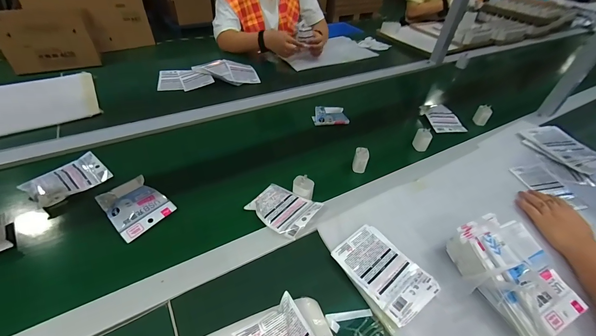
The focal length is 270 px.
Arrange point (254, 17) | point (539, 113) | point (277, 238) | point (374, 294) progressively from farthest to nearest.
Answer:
point (254, 17), point (539, 113), point (277, 238), point (374, 294)

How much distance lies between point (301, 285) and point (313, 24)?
1.154 metres

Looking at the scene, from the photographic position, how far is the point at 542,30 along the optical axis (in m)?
1.556

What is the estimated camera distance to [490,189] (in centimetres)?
63.9

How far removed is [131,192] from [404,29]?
59.77 inches

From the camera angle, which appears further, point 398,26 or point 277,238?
point 398,26

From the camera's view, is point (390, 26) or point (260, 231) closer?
point (260, 231)

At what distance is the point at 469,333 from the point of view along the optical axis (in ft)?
1.305

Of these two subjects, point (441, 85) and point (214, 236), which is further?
point (441, 85)

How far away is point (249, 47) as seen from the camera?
110.4 centimetres

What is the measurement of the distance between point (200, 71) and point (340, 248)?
74.0 centimetres

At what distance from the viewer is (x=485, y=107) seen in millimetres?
818

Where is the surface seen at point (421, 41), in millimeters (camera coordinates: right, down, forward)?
(629, -643, 1393)

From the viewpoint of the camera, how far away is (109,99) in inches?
30.89

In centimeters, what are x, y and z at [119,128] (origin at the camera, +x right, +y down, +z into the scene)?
(-48.6, -10.7, 74.5)

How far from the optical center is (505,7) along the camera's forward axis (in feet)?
5.390

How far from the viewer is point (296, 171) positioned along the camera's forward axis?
0.820 m

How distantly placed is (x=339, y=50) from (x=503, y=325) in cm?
102.6

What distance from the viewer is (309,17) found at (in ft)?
4.038

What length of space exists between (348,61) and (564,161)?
739 mm

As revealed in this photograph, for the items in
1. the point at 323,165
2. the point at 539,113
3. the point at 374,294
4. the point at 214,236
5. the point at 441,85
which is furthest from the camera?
the point at 441,85

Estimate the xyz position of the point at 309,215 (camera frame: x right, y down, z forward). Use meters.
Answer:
(0.022, 0.088, 0.510)

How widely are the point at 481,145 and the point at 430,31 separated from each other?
94.0 cm
